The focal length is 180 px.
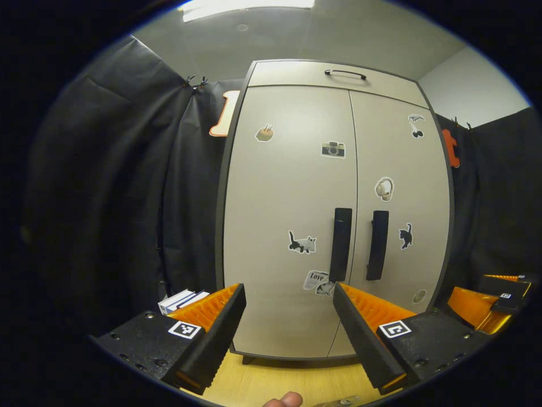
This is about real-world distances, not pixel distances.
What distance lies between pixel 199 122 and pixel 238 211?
0.72 meters

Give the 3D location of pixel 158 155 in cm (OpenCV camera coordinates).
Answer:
(-48.6, -23.4, 64.3)

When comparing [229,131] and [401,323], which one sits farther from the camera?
[229,131]

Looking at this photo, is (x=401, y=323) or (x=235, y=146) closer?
(x=401, y=323)

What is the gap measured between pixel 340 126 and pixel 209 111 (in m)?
0.72

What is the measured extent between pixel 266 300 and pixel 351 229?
8.95 inches

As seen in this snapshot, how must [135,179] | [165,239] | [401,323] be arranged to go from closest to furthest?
[401,323] → [135,179] → [165,239]

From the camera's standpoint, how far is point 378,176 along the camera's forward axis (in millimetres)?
309

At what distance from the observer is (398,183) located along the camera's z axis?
30.2cm

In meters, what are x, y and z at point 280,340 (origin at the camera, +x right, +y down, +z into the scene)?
(0.012, 0.350, 0.295)

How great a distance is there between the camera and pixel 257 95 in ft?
1.17

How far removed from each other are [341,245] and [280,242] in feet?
0.36

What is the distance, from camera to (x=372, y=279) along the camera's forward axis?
265 millimetres

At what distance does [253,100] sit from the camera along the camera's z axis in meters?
0.36

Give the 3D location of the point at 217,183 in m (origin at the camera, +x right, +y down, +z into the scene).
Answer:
(-0.227, -0.095, 0.731)

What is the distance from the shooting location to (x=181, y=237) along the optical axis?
69.0 centimetres

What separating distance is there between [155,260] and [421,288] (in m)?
0.92

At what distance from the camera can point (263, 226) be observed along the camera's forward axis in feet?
1.06

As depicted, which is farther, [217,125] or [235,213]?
[217,125]

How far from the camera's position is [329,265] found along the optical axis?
0.30 metres

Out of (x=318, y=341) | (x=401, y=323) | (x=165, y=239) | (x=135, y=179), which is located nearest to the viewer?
(x=401, y=323)

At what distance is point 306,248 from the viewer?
0.31 meters

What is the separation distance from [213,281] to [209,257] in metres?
0.13
